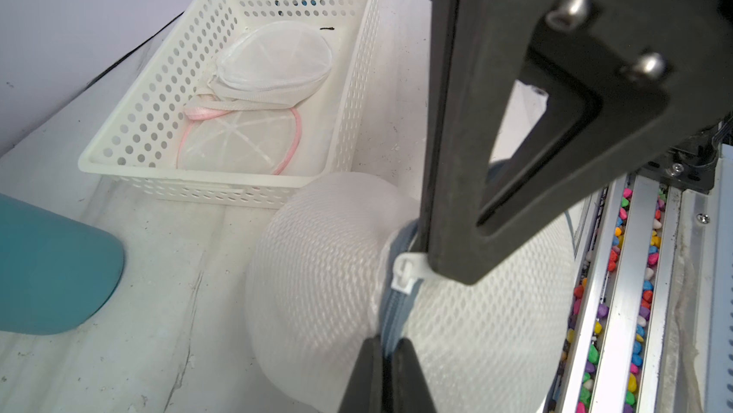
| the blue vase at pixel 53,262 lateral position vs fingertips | Left 29.2 centimetres |
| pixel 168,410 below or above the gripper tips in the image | Below |
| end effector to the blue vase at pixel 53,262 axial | 13.6 centimetres |
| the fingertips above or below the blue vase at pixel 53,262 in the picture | Below |
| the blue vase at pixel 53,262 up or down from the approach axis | Down |
